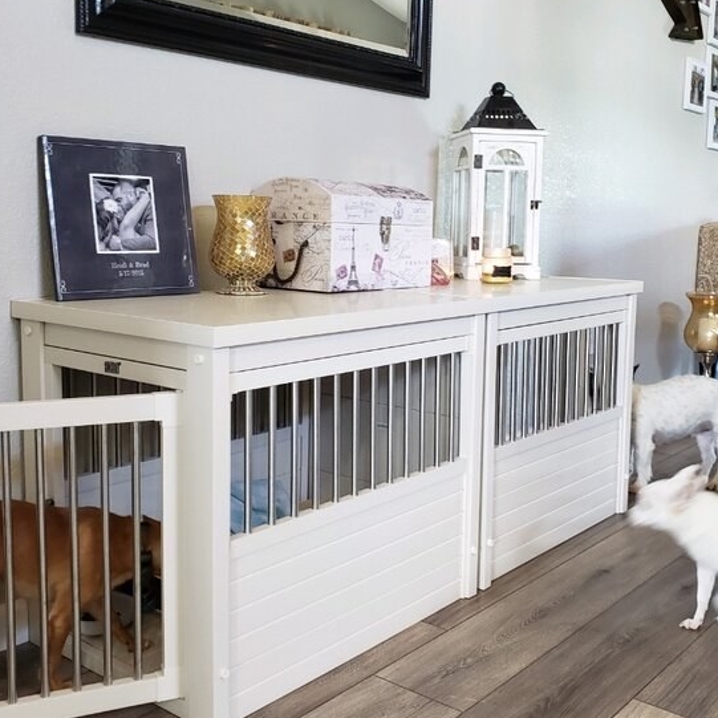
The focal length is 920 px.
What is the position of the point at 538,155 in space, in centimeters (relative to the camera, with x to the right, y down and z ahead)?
(39, -44, 199)

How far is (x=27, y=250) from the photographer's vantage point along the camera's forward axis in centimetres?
137

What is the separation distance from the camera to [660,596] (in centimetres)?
163

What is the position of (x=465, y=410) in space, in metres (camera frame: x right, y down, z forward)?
(0.18, 0.09, 1.57)

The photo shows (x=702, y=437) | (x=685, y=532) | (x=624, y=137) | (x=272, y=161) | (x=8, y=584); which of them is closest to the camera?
(x=8, y=584)

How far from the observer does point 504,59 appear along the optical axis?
7.62ft

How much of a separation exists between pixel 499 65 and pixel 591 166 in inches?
22.6

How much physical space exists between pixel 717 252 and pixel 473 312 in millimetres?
1893

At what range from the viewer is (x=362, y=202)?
5.13ft

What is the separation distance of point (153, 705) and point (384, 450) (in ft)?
1.62

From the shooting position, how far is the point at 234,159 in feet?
5.45

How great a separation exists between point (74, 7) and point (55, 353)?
20.4 inches

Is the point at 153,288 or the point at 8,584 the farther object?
the point at 153,288

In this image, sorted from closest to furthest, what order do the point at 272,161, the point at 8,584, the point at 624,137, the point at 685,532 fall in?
the point at 8,584 → the point at 685,532 → the point at 272,161 → the point at 624,137

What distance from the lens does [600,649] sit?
56.3 inches

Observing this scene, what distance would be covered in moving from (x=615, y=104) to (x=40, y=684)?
232cm

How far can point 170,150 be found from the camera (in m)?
1.51

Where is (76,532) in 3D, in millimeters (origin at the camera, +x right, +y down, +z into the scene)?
(-347, 213, 1143)

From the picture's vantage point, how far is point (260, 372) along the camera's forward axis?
1.17 m

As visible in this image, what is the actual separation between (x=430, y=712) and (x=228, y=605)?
12.2 inches

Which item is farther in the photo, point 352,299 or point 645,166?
point 645,166

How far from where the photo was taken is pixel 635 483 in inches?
88.4

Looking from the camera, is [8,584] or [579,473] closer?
[8,584]
